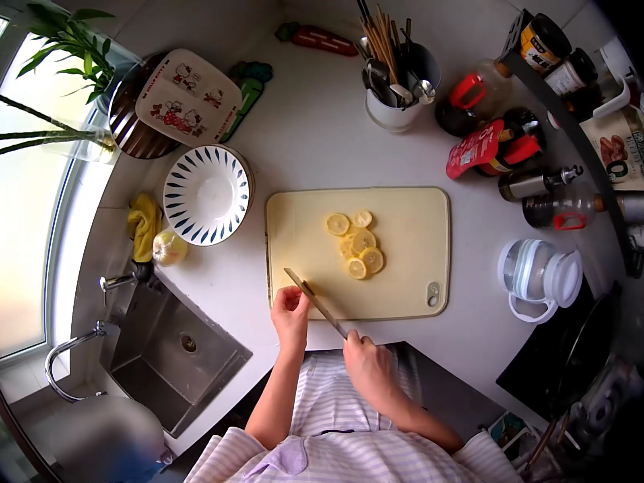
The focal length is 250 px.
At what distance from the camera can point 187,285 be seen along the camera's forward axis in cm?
54.8

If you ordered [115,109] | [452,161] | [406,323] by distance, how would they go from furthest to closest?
[406,323], [452,161], [115,109]

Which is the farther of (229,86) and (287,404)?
(229,86)

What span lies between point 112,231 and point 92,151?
0.240m

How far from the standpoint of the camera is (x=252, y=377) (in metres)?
0.544

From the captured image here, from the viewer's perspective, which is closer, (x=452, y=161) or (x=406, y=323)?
(x=452, y=161)

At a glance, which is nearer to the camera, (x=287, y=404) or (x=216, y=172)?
(x=287, y=404)

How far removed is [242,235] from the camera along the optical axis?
52.0 centimetres

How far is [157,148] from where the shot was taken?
44.5cm

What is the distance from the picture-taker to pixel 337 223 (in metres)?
0.496

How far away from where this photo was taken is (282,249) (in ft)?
1.673

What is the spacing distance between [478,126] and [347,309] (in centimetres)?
48.1

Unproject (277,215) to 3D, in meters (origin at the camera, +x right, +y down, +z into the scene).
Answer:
(-0.092, -0.054, 0.509)

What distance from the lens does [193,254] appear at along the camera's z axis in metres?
0.536

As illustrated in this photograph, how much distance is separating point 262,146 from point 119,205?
414 millimetres

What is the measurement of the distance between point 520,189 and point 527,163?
6.6cm

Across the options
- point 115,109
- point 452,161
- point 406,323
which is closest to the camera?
point 115,109

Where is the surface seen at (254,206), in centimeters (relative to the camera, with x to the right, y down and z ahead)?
(-14.3, -7.6, 51.1)

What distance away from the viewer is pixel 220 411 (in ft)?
1.853

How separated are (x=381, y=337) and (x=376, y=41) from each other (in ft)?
1.876

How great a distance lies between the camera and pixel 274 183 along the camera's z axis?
0.505 m

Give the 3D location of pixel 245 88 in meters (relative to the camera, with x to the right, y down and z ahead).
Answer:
(-0.172, -0.363, 0.486)

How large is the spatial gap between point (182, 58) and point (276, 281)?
525mm
